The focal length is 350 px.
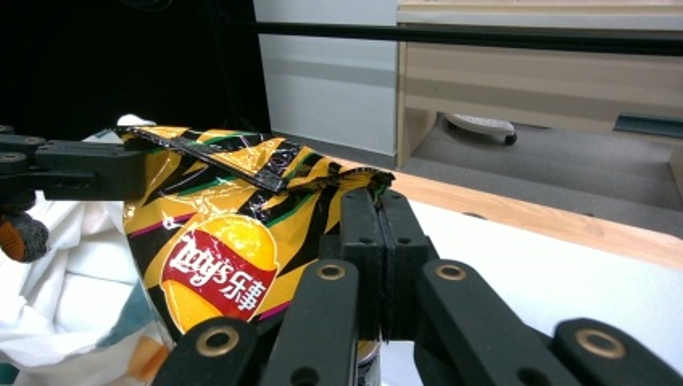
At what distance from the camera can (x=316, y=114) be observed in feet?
5.943

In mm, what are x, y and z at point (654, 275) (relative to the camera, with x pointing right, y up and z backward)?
(338, -89, -374)

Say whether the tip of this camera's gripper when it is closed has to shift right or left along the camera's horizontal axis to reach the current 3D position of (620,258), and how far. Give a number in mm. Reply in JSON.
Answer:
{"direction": "right", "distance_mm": 312}

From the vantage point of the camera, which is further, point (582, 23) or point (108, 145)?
point (582, 23)

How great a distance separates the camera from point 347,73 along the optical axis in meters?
1.597

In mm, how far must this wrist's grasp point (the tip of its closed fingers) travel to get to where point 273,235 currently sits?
71

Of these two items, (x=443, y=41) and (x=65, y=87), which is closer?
(x=443, y=41)

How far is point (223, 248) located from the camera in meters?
0.166

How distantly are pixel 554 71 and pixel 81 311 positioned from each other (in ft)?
4.764

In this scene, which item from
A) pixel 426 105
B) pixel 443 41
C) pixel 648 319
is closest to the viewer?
pixel 648 319

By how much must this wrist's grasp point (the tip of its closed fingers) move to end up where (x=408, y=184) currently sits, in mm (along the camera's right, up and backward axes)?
(102, 21, -462)

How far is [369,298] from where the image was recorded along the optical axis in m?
0.079

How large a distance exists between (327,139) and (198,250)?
172.8cm

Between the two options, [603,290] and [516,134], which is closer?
[603,290]

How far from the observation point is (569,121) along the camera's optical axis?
4.223 ft

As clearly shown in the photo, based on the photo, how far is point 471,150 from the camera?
185.1cm

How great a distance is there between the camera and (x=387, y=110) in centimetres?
160.2

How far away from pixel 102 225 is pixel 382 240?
19.59 inches

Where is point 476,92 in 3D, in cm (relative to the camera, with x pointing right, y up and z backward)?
(54.4, 40.4, -140.1)

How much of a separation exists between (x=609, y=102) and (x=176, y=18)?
5.449ft

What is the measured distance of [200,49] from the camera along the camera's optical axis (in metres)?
1.538

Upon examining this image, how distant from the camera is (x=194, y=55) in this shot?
4.987 feet

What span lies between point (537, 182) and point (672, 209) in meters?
0.483

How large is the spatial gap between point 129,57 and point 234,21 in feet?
1.389

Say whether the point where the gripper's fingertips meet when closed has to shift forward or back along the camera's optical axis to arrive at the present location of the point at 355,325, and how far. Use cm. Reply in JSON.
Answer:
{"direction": "back", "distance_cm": 5.6}

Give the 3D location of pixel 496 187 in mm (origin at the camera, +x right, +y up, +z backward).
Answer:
(705, 25, -1574)

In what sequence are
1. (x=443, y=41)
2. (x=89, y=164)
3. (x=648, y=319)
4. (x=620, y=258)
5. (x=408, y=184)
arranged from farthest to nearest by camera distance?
(x=443, y=41), (x=408, y=184), (x=620, y=258), (x=648, y=319), (x=89, y=164)
